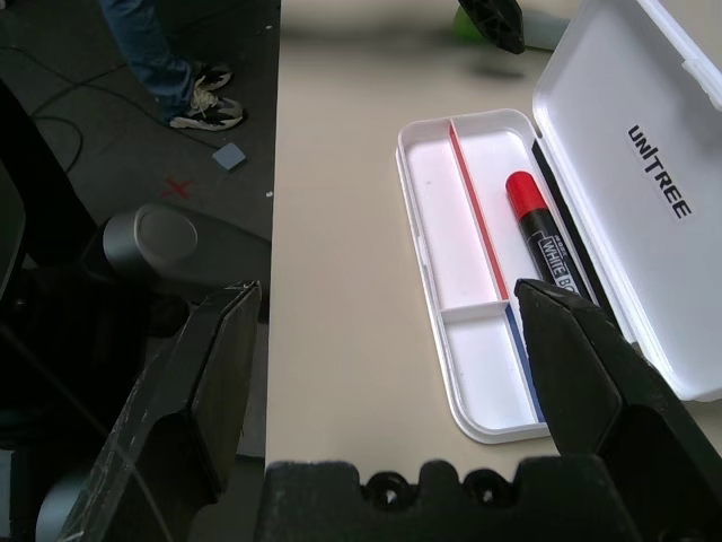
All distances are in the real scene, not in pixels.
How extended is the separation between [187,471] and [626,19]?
0.869 feet

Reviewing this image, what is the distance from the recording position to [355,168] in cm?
29.1

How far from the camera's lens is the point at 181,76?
50.18 inches

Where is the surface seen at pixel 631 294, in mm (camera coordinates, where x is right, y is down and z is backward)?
(134, 11, -212)

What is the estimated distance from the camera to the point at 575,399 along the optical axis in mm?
90

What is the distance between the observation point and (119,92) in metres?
1.54

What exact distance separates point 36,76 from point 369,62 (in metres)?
1.85

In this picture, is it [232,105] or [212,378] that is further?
[232,105]

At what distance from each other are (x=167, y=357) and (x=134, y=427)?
0.02 metres

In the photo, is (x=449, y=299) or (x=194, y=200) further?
(x=194, y=200)

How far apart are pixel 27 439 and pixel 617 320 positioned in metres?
0.41

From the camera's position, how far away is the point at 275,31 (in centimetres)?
164.9

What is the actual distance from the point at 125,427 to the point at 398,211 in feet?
0.72

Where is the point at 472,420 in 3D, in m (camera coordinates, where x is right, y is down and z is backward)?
(0.053, 0.067, -0.199)

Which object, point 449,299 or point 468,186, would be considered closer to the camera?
point 449,299

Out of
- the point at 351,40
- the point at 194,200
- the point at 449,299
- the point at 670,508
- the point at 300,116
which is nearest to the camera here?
the point at 670,508

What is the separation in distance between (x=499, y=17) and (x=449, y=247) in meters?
0.17

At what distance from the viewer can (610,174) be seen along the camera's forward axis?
22.7 centimetres

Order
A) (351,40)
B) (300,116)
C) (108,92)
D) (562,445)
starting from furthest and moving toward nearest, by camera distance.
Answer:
(108,92) > (351,40) > (300,116) > (562,445)

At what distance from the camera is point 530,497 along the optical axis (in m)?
0.06

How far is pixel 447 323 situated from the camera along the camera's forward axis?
0.23 m

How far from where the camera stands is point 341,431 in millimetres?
210

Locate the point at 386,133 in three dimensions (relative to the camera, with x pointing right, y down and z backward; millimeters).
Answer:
(23, -94, -304)
